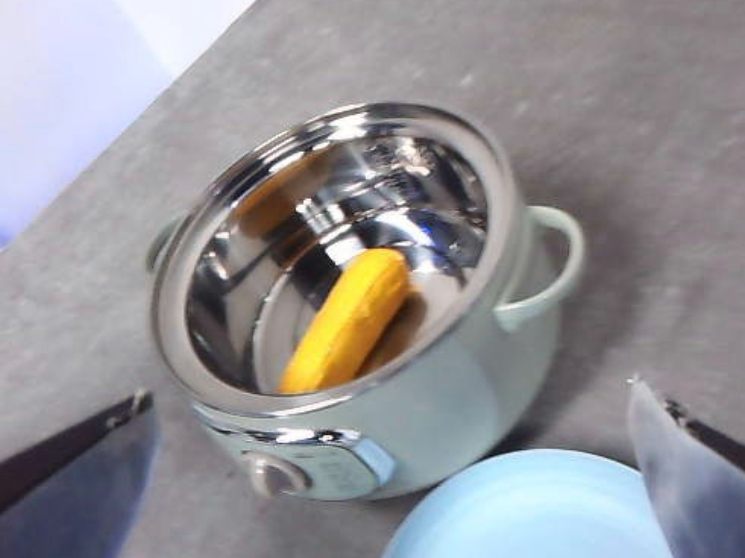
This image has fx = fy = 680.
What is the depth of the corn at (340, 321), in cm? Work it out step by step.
Physical size ≈ 4.3 cm
Endpoints: (321, 309), (375, 345)
Size in pixels = √((375 - 321)² + (345 - 309)²) = 65 px
Distance = focal length · physical size / size in pixels = 680 · 4.3 / 65 = 45.0 cm
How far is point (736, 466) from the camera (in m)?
0.101
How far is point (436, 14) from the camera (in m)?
0.777
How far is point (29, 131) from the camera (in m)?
1.319
